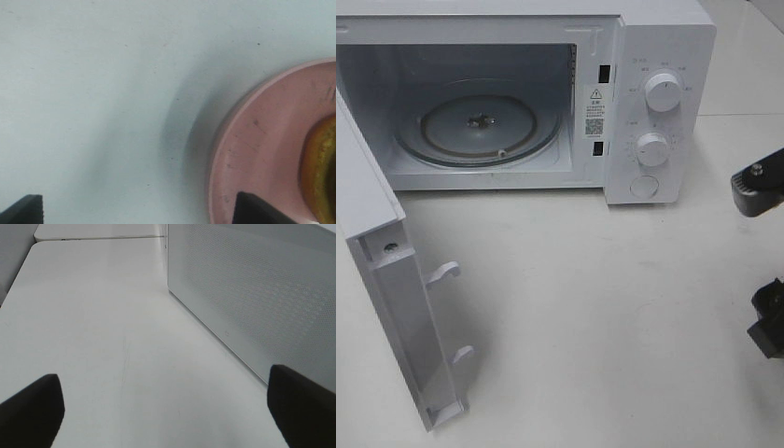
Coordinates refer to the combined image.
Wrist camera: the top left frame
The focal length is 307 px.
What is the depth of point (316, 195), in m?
0.245
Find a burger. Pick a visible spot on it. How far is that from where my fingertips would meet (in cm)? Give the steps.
Where the fingertips would meet: at (139, 216), depth ≈ 12.0 cm
Burger: at (320, 179), depth ≈ 24.1 cm
Forward = object depth − fingertip depth = 24.1 − 12.0 = 12.1 cm
Right of the fingertips ≈ 14.1 cm
Down from the fingertips ≈ 0.2 cm
Straight-line distance = √(forward² + right² + down²) = √(12.1² + 14.1² + 0.2²) = 18.6 cm
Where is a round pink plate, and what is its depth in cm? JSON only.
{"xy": [250, 179], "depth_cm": 26.1}
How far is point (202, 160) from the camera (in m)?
0.258
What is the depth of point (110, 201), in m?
0.247
